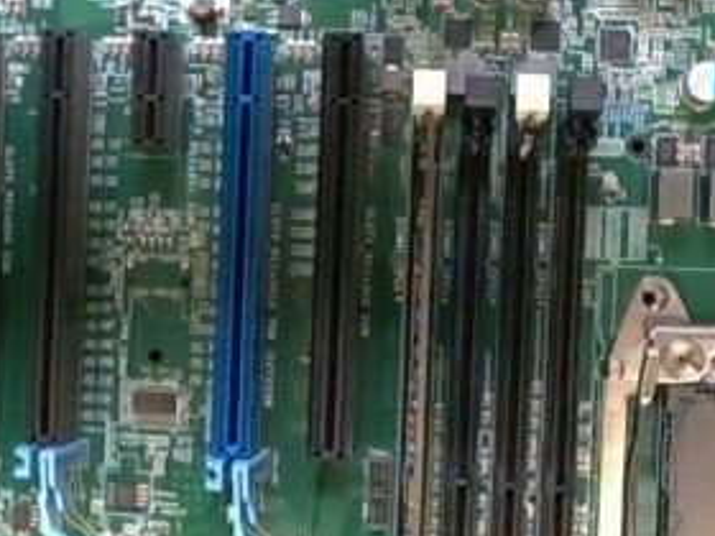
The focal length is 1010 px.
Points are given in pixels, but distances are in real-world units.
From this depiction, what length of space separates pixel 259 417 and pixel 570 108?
92 millimetres

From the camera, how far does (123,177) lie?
223 mm

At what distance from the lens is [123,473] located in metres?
0.221

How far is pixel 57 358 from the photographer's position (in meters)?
0.213

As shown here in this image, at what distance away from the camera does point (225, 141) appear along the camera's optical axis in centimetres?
21.4

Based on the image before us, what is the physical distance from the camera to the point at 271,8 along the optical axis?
8.80 inches

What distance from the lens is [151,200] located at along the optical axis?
22.3 cm

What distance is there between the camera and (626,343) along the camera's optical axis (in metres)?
0.216

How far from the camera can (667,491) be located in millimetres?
215

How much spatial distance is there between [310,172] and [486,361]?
56 millimetres

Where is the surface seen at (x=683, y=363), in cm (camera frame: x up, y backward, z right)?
(-2.0, -21.2, 6.8)

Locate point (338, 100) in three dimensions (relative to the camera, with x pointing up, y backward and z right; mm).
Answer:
(35, -212, -4)

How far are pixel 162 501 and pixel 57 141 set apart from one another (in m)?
0.082

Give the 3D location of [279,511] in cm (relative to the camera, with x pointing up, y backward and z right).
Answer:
(-5.4, -21.9, -1.7)

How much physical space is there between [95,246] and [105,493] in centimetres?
5.5

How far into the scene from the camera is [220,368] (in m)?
0.212

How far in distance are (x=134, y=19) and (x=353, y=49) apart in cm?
5.2

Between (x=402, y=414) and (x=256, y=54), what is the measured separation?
0.272 feet
